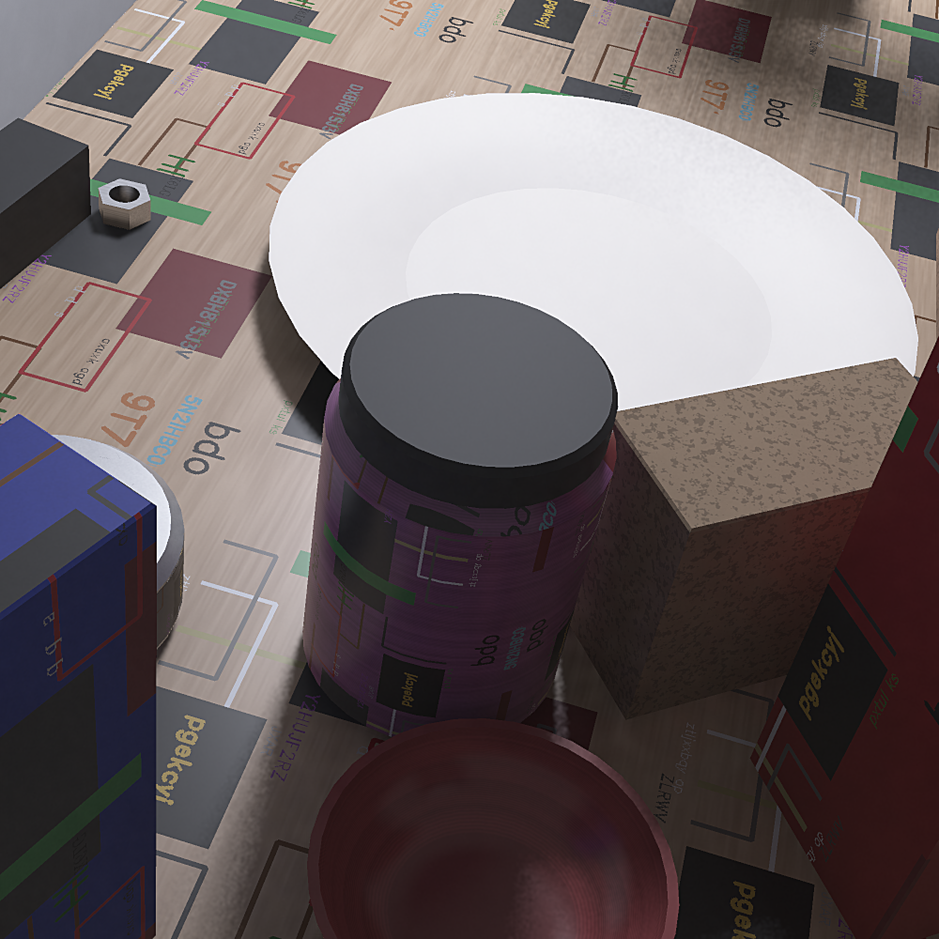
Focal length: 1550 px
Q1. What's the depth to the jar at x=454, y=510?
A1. around 40.1 cm

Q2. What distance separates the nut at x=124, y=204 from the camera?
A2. around 62.9 cm

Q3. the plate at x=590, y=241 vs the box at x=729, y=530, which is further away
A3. the plate

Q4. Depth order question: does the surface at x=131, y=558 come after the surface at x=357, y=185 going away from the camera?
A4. nope

